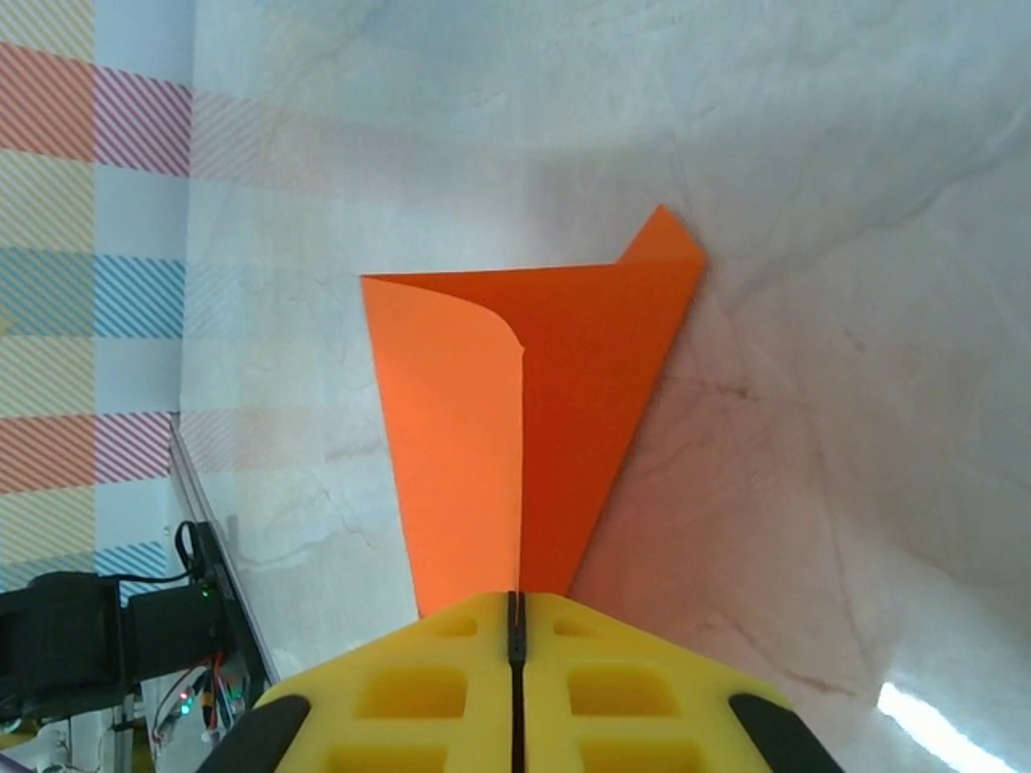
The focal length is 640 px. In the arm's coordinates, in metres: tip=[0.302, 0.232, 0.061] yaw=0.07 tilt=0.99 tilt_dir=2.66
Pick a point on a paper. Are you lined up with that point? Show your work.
Paper: at (500, 466)
Spot straight below the gripper: (734, 562)
Offset right in the image ≈ -0.043 m
Offset up in the image ≈ 0.018 m
Image right, in the arm's axes = (cos(yaw), sin(yaw)) = (cos(0.07), sin(0.07)) = (0.998, 0.070)
Image up, in the arm's axes = (-sin(yaw), cos(yaw)) = (-0.070, 0.998)
Move = offset right × image right + offset up × image up = -0.043 × (0.998, 0.070) + 0.018 × (-0.070, 0.998) = (-0.044, 0.015) m
New position = tip + move = (0.302, 0.232) + (-0.044, 0.015) = (0.258, 0.247) m
Length of the move = √((-0.044)² + 0.015²) = 0.046 m
Lined up (within 0.02 m)? 0.046 ≥ 0.02, so no
